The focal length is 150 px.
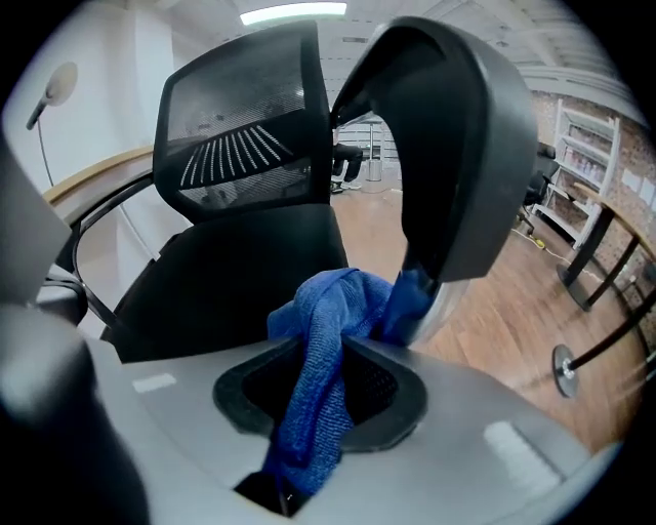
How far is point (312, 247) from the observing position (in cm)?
27.6

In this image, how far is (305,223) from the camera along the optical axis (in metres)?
0.336

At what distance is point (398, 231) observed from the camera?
1095 millimetres

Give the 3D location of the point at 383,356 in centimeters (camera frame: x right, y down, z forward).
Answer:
(2.8, 4.6, 6.7)

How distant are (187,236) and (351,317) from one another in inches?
20.42

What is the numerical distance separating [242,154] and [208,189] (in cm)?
13.8

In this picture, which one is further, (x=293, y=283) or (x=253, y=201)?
(x=253, y=201)

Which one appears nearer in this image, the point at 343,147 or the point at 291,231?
the point at 291,231

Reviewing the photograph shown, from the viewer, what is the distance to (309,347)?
0.087 meters

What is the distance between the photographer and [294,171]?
1.064ft

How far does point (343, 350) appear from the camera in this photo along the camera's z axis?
8.8cm

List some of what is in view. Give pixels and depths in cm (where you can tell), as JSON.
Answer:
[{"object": "blue cloth", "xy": [313, 379], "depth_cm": 7.5}, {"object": "armrest", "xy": [450, 154]}]

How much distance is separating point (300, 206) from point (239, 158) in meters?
0.195

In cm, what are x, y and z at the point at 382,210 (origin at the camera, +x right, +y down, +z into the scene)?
(52.6, -47.7, 135.5)

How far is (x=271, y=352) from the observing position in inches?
2.76

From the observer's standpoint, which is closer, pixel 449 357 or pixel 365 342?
pixel 365 342

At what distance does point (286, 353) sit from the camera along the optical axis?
7.6 centimetres

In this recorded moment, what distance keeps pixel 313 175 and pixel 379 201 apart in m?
1.394
